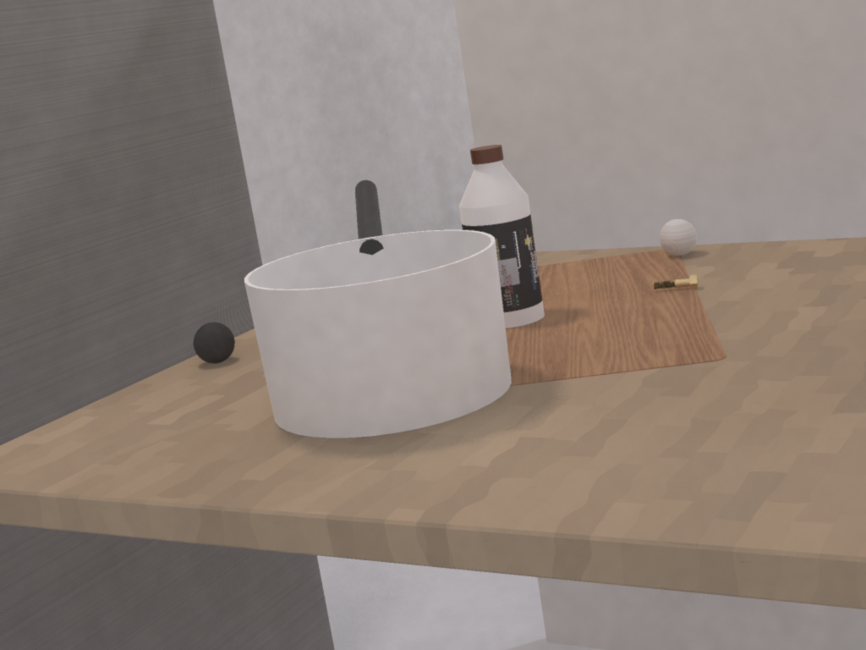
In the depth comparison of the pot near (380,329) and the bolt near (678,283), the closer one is the pot.
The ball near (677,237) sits 4.5 feet from the camera.
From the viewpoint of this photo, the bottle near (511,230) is 3.9 feet away.
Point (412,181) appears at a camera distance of 18.9 feet.
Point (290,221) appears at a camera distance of 17.1 feet.
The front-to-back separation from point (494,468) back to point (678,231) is 1.7 feet.
